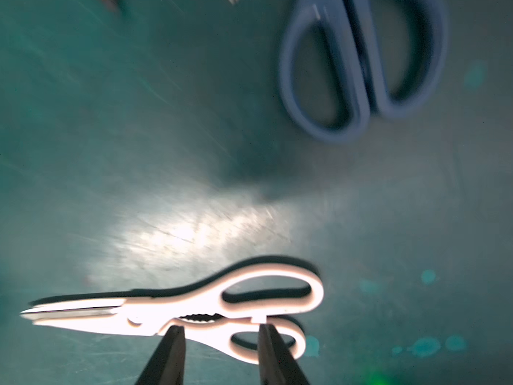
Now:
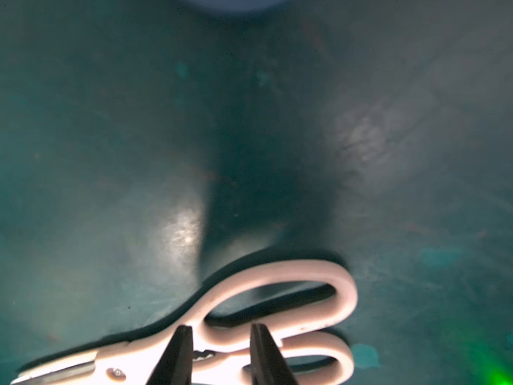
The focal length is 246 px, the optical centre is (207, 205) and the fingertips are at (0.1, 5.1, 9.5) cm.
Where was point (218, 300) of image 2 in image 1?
[234, 280]
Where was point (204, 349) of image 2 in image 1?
[214, 313]
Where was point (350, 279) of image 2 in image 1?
[320, 285]
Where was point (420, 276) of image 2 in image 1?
[357, 296]
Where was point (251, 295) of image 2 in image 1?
[258, 282]
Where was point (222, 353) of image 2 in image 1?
[225, 318]
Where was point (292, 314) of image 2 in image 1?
[276, 299]
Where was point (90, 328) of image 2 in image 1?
[120, 281]
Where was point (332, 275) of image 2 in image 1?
[311, 279]
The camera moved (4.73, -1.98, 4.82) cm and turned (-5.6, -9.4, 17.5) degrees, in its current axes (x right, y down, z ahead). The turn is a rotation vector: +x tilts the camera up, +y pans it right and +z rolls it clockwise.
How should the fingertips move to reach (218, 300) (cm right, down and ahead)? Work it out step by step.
Same point in image 1: (234, 280)
Lens distortion: small
With the camera's turn undone = (234, 280) rotated by (5.6, 9.4, -17.5) degrees = (293, 239)
Parallax in x = 293 - 218 = 75 px
Pixels from centre = 293 - 207 = 86 px
Depth = (focal length * move right - pixels from centre * move ahead) / parallax = (246 * 4.73 - 86 * 4.82) / 75 = (1163.58 - 414.52) / 75 = 749.06 / 75 = 10.0 cm
Right of the camera ≈ 0.4 cm
Down from the camera ≈ 3.6 cm
From the fingertips = (right, down, depth) - fingertips = (0.4, 3.6, 10.0) - (0.1, 5.1, 9.5) = (0.3, -1.5, 0.5) cm
Between the fingers? maybe
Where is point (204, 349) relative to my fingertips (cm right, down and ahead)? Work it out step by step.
Same point in image 1: (214, 313)
Lens distortion: small
With the camera's turn undone = (214, 313) rotated by (5.6, 9.4, -17.5) degrees = (282, 275)
Parallax in x = 282 - 204 = 78 px
Pixels from centre = 282 - 207 = 75 px
Depth = (focal length * move right - pixels from centre * move ahead) / parallax = (246 * 4.73 - 75 * 4.82) / 78 = (1163.58 - 361.5) / 78 = 802.08 / 78 = 10.3 cm
Right of the camera ≈ -0.2 cm
Down from the camera ≈ 5.7 cm
From the fingertips = (right, down, depth) - fingertips = (-0.2, 5.7, 10.3) - (0.1, 5.1, 9.5) = (-0.3, 0.6, 0.8) cm
Between the fingers? yes
